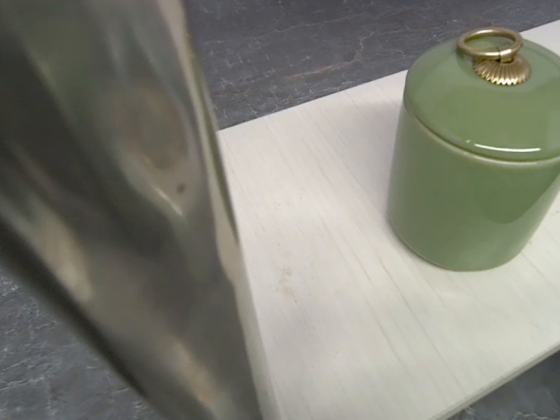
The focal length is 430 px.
object width the glossy olive green canister seen at (501, 109) (cm):
6.8
camera range to the glossy olive green canister seen at (501, 109) (cm):
15.9
